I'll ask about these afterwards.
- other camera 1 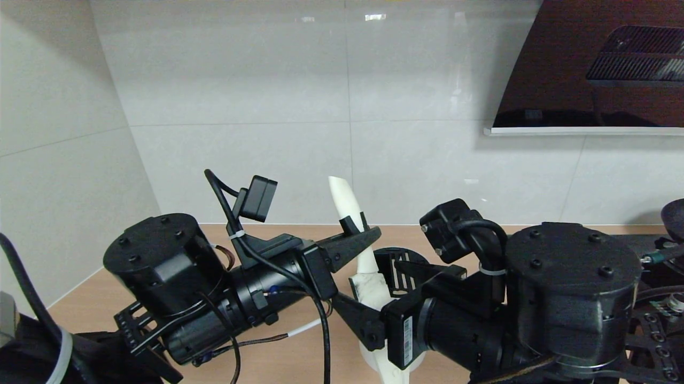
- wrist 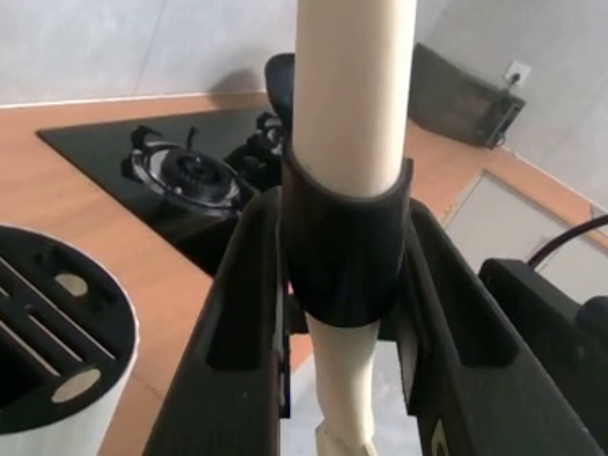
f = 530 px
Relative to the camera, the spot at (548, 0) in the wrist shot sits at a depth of 1.70 m.
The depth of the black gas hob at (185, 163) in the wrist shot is 0.80 m.
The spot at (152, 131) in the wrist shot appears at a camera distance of 0.82 m.
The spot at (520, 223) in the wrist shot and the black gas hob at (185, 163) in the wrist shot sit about 1.10 m from each other.
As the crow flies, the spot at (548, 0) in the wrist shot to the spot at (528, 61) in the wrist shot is 0.19 m.
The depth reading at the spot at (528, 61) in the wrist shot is 1.76 m.
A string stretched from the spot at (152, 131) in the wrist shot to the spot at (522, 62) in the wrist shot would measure 1.41 m.
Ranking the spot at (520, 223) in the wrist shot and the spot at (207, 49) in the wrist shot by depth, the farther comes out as the spot at (520, 223) in the wrist shot.
